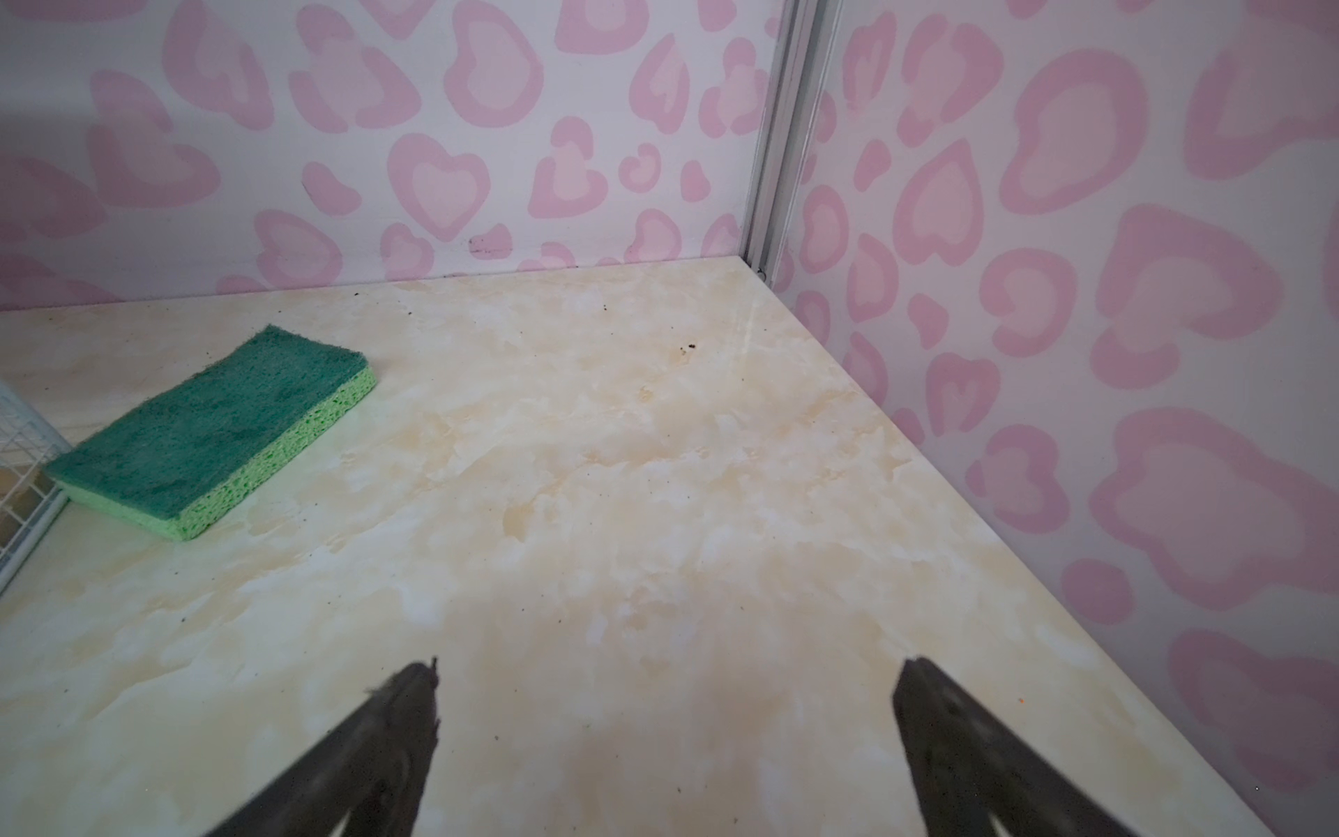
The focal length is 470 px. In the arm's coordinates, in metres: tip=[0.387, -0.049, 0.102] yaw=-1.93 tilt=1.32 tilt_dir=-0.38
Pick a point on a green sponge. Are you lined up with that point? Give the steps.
Green sponge: at (210, 427)
Going straight down, the gripper lands at: (647, 813)
Error right in the image ~ -0.219 m
Error up in the image ~ 0.130 m
Image right, in the arm's axes = (cos(yaw), sin(yaw)) = (cos(-1.93), sin(-1.93)) = (-0.352, -0.936)
Image up, in the arm's axes = (-sin(yaw), cos(yaw)) = (0.936, -0.352)
Move = error right * image right + error up * image up = -0.219 * (-0.352, -0.936) + 0.130 * (0.936, -0.352) = (0.199, 0.159) m
Goal = tip + move = (0.387, -0.049) + (0.199, 0.159) = (0.586, 0.110) m
Distance to move = sqrt(0.199**2 + 0.159**2) = 0.255 m
Lined up (within 0.02 m)? 0.255 >= 0.02, so no
